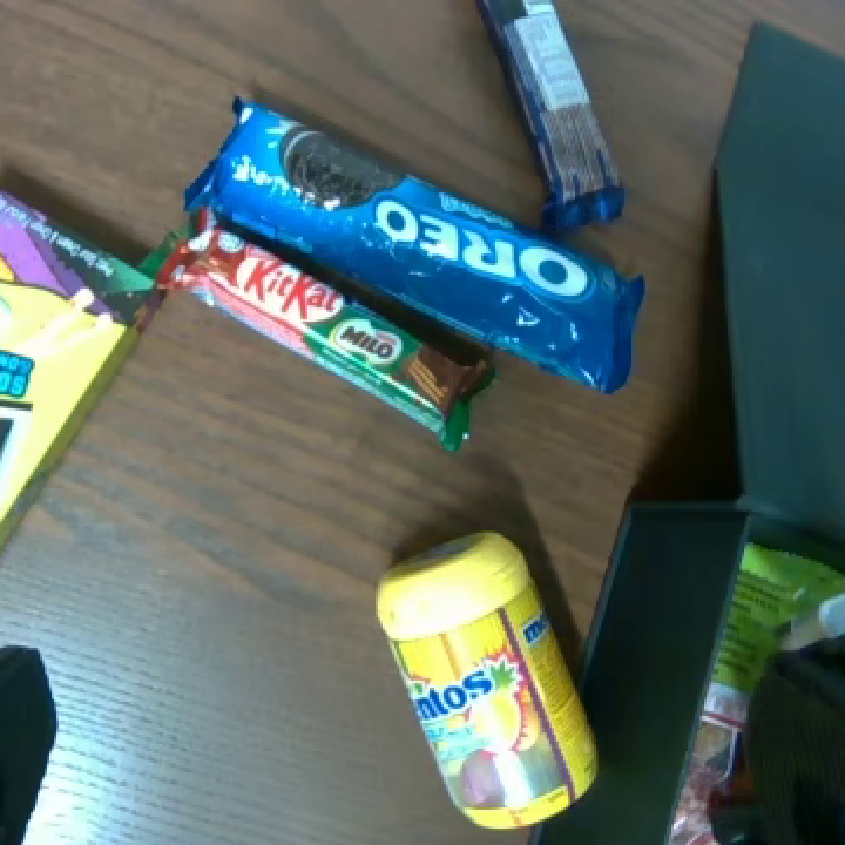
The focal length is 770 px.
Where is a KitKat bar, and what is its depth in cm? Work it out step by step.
Location: (224, 268)
Edges: (174, 247), (469, 407)
Span in the image = sqrt((469 - 174)**2 + (407 - 247)**2) = 336 px
Real span ~ 12.9 cm
Distance from the camera = focal length * real span / span in the image = 770 * 12.9 / 336 = 29.6 cm
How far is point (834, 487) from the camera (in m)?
0.259
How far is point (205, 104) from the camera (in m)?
0.313
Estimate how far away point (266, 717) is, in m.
0.295
